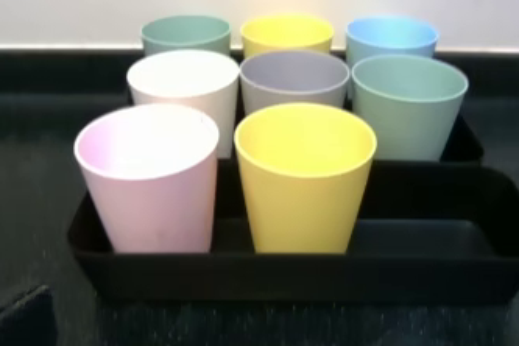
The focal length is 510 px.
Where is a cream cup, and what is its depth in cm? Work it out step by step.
Pixel: (183, 89)
Edge pixels: (132, 95), (236, 106)
Size in pixels = sqrt((236 - 132)^2 + (106 - 95)^2) = 105 px
Real size ≈ 6.5 cm
Distance = focal length * real size / size in pixels = 510 * 6.5 / 105 = 31.6 cm
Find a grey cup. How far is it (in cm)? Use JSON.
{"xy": [295, 78], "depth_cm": 36.1}
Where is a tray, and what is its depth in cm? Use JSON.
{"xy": [310, 276], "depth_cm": 26.4}
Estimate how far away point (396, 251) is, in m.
0.317
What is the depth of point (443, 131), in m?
0.324
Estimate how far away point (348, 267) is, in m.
0.258
